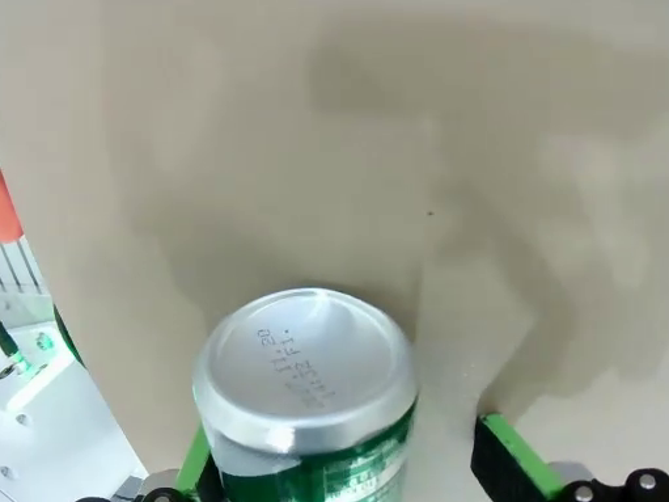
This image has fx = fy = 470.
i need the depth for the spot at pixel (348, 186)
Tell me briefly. The depth of the spot at pixel (348, 186) is 4.3 inches.
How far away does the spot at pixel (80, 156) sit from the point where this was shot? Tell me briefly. From where the picture was taken, the spot at pixel (80, 156) is about 4.9 inches away.
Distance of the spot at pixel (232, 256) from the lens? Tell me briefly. The estimated depth of the spot at pixel (232, 256) from the camera is 5.0 inches.
